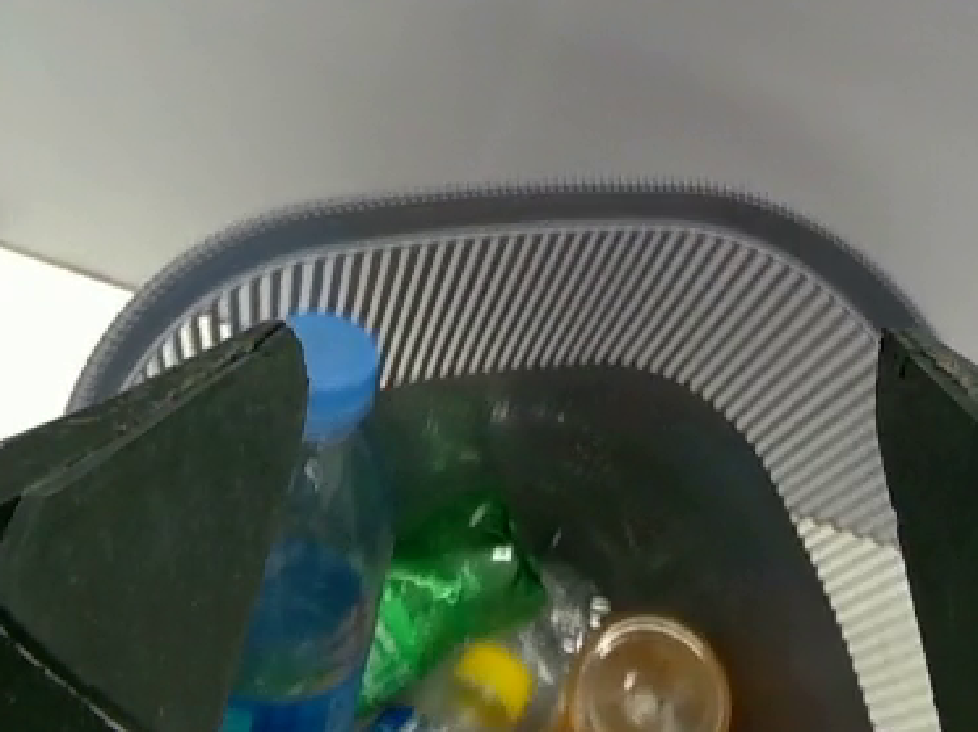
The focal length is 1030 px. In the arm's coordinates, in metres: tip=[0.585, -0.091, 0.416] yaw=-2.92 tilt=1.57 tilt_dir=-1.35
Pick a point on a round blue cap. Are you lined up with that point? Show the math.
Round blue cap: pixel (342, 355)
Where the gripper would land if lowered straight down: (324, 723)
Gap right in the image ≈ -0.026 m
Gap up in the image ≈ 0.063 m
Image right, in the arm's axes = (cos(yaw), sin(yaw)) = (cos(-2.92), sin(-2.92)) = (-0.976, -0.220)
Image up, in the arm's axes = (-sin(yaw), cos(yaw)) = (0.220, -0.976)
Move = gap right * image right + gap up * image up = -0.026 * (-0.976, -0.220) + 0.063 * (0.220, -0.976) = (0.039, -0.056) m
Target = tip + move = (0.585, -0.091) + (0.039, -0.056) = (0.624, -0.147) m
Length of the move = sqrt(0.039^2 + (-0.056)^2) = 0.068 m
Lined up (within 0.02 m)? 0.068 >= 0.02, so no
